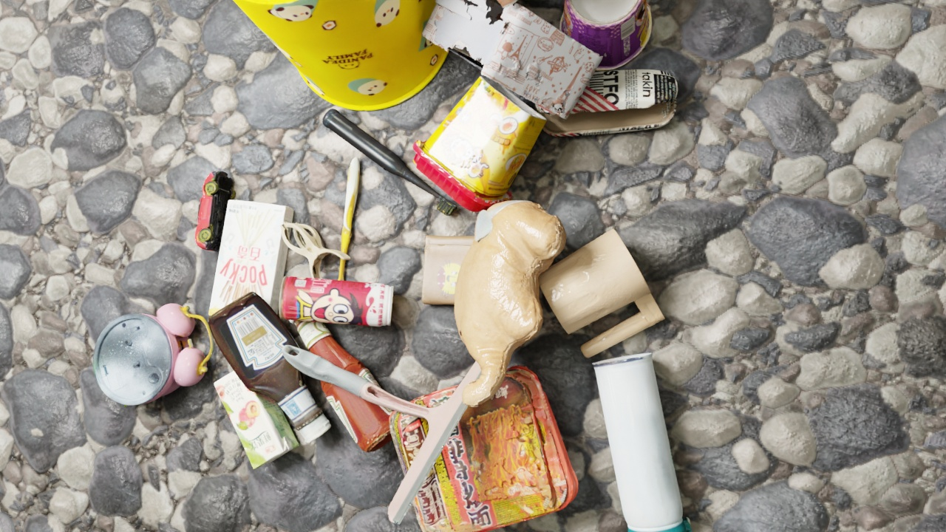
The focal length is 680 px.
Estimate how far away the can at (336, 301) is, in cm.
82.7
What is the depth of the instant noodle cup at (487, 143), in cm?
78.2
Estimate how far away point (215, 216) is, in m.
0.88
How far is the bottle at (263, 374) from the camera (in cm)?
83.5
